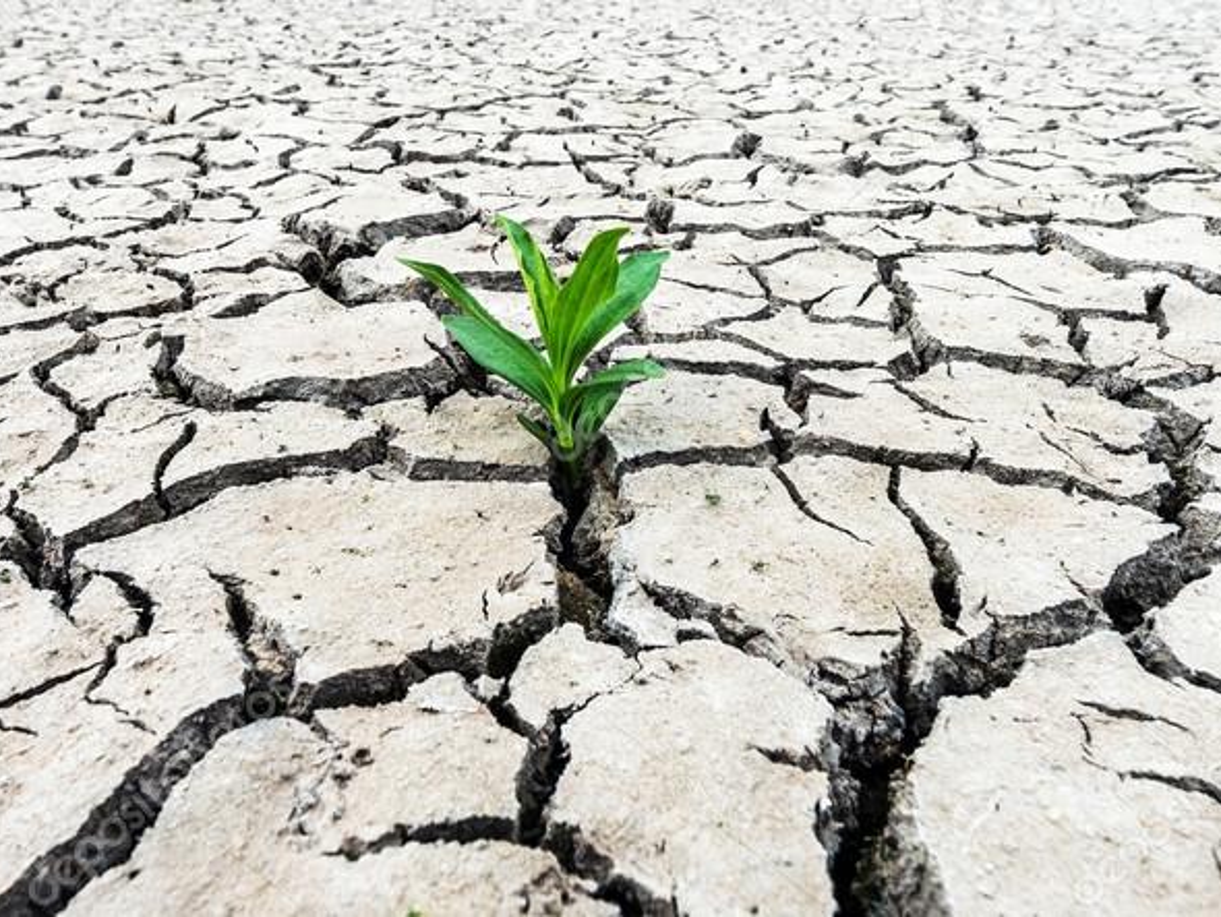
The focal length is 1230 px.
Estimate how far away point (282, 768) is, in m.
0.509
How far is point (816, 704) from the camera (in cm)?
54.2
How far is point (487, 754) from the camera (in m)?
0.516
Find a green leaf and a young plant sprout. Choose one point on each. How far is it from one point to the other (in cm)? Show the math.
Green leaf: pixel (584, 297), depth ≈ 67.9 cm
Young plant sprout: pixel (559, 334), depth ≈ 68.3 cm
Offset across the image ≈ 2.3 cm
Depth offset = 68.3 - 67.9 = 0.4 cm
Straight-line distance = √(offset across the image² + depth offset²) = √(2.3² + 0.4²) = 2.3 cm
